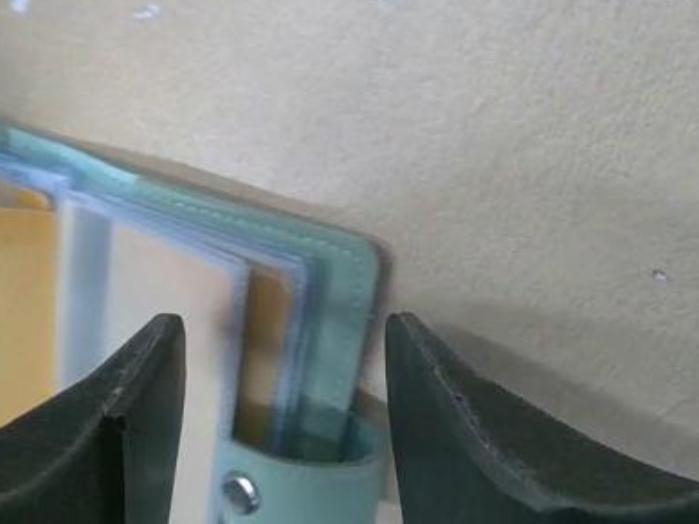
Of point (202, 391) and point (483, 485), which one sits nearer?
point (483, 485)

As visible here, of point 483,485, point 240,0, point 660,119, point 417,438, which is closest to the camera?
point 483,485

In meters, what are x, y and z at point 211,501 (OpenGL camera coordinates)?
(-0.032, -0.055, -0.179)

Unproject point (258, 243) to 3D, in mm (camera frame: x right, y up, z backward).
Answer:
(-20, 4, -170)

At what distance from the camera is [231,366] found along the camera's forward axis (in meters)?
0.174

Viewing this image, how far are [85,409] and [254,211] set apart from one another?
83 millimetres

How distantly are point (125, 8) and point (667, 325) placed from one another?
0.129 metres

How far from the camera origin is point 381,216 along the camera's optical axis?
0.527ft

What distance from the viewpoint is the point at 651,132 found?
5.41 inches

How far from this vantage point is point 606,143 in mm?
141

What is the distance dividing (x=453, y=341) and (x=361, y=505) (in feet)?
0.133

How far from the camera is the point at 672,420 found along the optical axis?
150 mm

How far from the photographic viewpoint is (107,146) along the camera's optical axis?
7.14 inches

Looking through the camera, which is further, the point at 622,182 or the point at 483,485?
the point at 622,182

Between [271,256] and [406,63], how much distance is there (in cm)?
5.0

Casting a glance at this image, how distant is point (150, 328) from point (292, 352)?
0.155 ft

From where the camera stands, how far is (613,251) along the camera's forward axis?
145 mm

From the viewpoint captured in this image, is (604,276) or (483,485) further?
(604,276)

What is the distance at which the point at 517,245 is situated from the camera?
15.2 cm

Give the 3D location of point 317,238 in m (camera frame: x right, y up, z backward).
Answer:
(-0.007, 0.005, -0.166)

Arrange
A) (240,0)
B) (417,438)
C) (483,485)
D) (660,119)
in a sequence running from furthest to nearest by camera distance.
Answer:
(240,0), (660,119), (417,438), (483,485)

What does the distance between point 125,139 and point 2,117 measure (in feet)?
0.126

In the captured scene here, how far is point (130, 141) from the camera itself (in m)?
0.179
